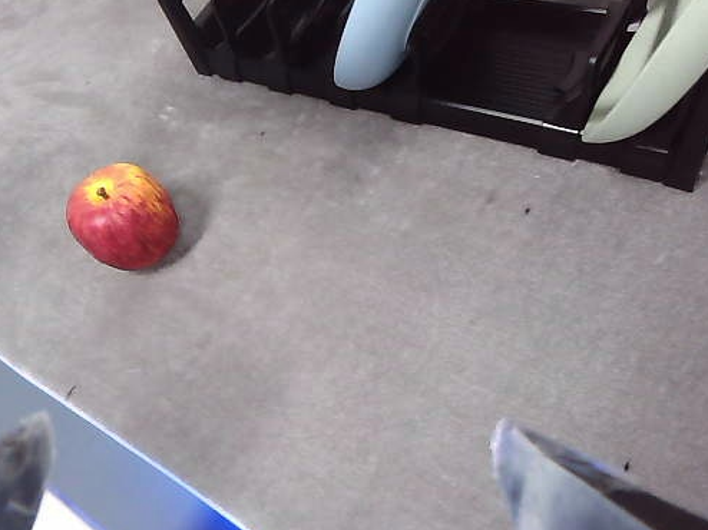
Input: If this photo were printed and then turned round through a half circle, which side would the apple be on, left or right?
Output: right
Input: In a left-to-right scan of the image, is the apple met after or before the midpoint?
Output: before
